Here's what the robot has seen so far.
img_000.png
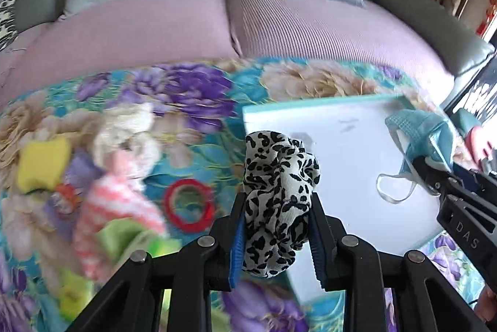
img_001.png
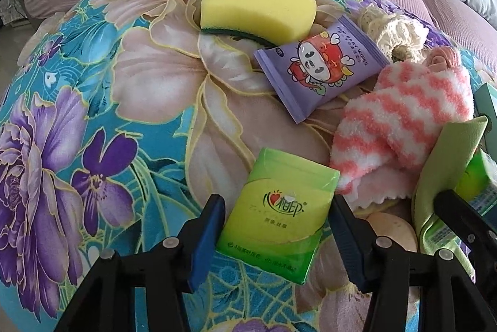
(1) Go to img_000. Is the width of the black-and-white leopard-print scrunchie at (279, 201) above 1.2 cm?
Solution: Yes.
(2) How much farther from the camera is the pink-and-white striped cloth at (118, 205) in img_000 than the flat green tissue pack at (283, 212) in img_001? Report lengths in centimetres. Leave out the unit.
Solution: 4.3
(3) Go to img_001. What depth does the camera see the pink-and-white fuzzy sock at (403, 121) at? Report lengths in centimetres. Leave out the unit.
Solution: 11.5
